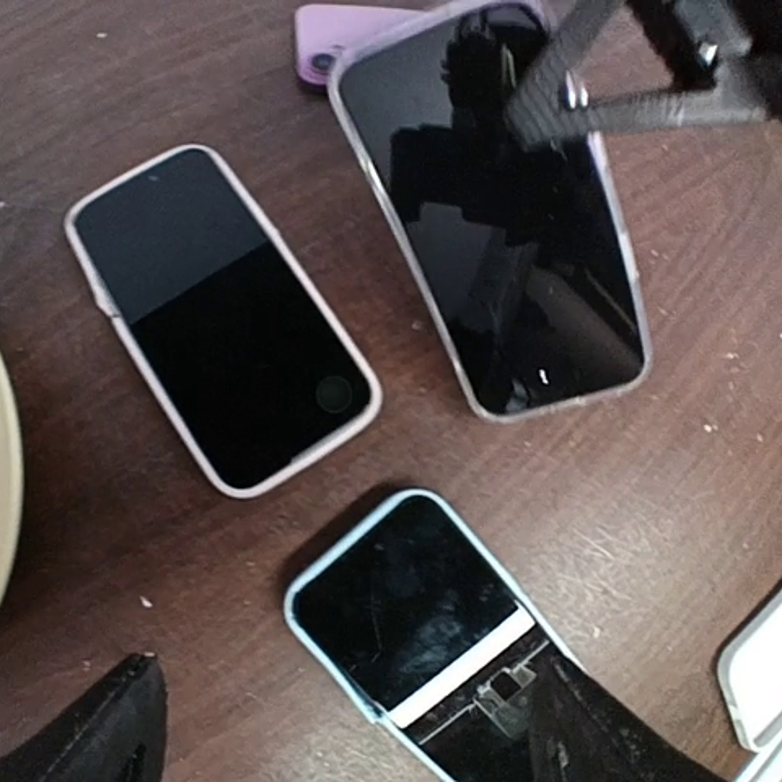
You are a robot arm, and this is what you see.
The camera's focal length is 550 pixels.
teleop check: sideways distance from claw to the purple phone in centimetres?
Left 1.3 cm

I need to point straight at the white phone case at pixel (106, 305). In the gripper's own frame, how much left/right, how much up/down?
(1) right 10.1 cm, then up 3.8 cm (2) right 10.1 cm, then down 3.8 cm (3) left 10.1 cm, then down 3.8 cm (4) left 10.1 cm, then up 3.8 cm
(4) left 10.1 cm, then up 3.8 cm

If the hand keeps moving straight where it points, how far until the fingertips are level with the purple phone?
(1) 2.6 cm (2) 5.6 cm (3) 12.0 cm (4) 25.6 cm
(4) 25.6 cm

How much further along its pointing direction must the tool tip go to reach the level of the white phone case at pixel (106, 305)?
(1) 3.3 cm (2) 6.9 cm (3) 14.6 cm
(3) 14.6 cm

